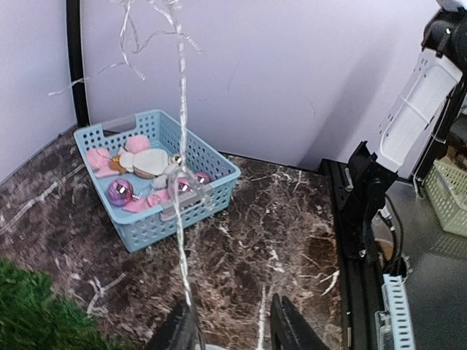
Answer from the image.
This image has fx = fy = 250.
**Question:** What's the forward offset of the blue basket at (140, 230) from the fingertips along the tool axis? Use cm.
**Answer:** Roughly 20.0 centimeters.

**Question:** In order to align with the blue basket at (140, 230), should the arm translate left or right?
**Answer:** Left.

